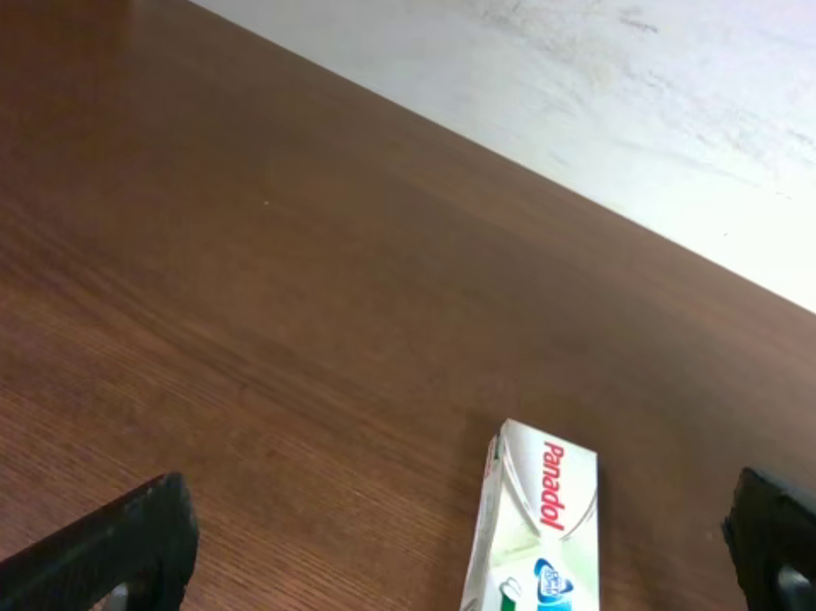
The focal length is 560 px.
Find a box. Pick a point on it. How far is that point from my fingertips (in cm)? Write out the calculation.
Where the fingertips would meet: pixel (462, 501), depth ≈ 9.5 cm
Box: pixel (531, 574), depth ≈ 22.2 cm
Ahead = object depth - fingertip depth = 22.2 - 9.5 = 12.7 cm
Right of the fingertips ≈ 2.7 cm
Down from the fingertips ≈ 7.5 cm
Distance = sqrt(ahead^2 + right^2 + down^2) = sqrt(12.7^2 + 2.7^2 + 7.5^2) = 15.0 cm
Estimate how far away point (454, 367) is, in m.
0.34
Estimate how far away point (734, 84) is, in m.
0.51
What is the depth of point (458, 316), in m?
0.37
